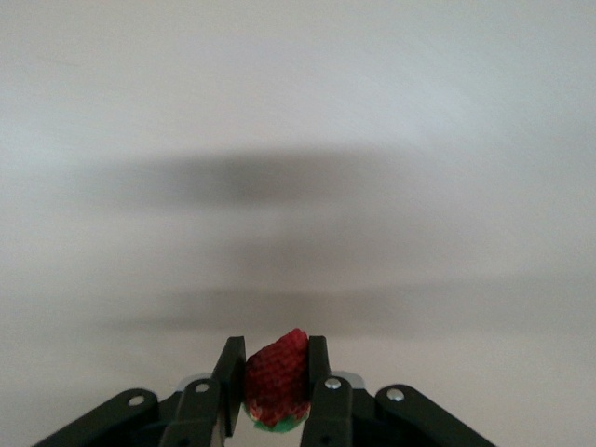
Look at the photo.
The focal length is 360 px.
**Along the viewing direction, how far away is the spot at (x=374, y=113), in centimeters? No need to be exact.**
~20 centimeters

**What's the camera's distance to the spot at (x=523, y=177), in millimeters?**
~196 millimeters

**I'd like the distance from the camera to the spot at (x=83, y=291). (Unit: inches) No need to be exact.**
~10 inches

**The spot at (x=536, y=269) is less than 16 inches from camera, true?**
Yes

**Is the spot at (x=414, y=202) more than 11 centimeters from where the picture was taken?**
Yes

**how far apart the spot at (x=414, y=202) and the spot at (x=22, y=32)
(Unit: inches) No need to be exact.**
~10 inches

